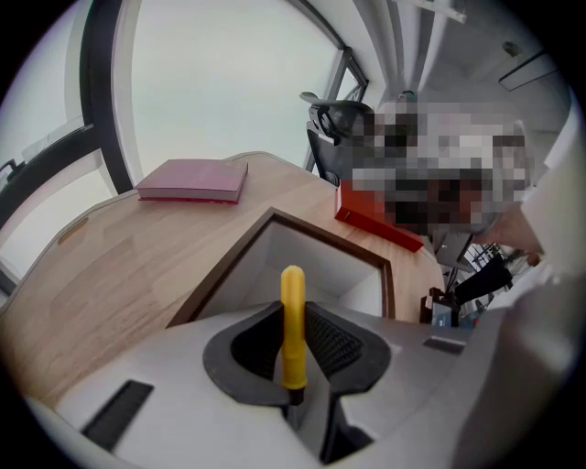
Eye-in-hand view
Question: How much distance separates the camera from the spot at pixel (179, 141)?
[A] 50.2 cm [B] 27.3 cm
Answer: A

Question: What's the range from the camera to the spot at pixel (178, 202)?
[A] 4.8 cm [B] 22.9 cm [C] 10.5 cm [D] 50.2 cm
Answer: B

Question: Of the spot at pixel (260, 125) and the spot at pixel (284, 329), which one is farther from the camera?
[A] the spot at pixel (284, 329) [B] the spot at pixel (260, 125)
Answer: B

